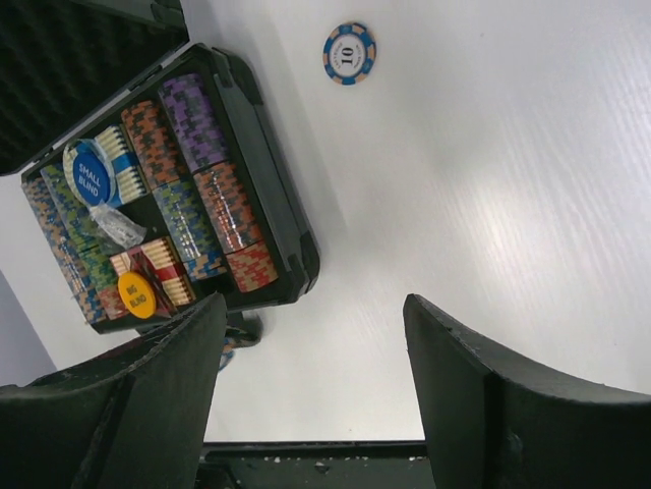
The z-distance from the camera to the spot at pixel column 622, row 377 is 27 cm.
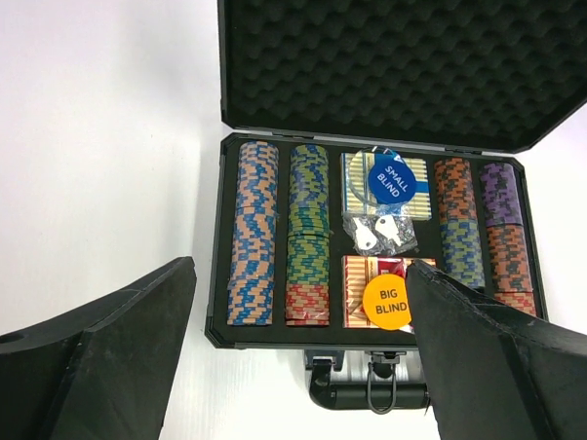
The z-distance from the camera to the spot at pixel column 259, row 122 is 38 cm.
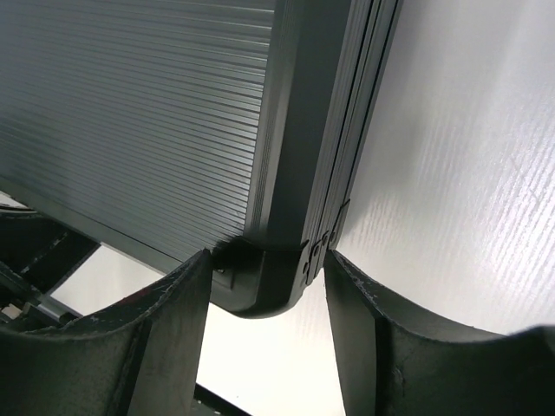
The z-distance from the camera to the spot at pixel column 548, row 269 is 18 cm.
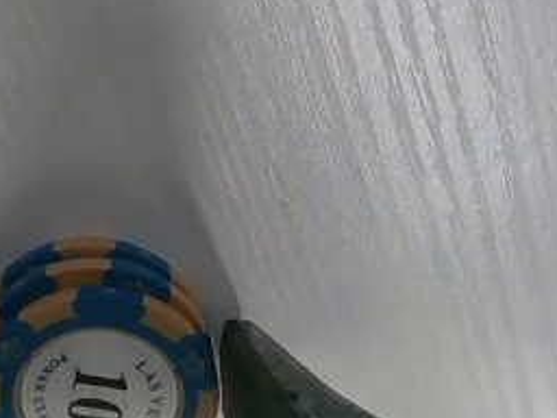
The z-distance from the camera to the spot at pixel column 120, row 397 is 14 cm.
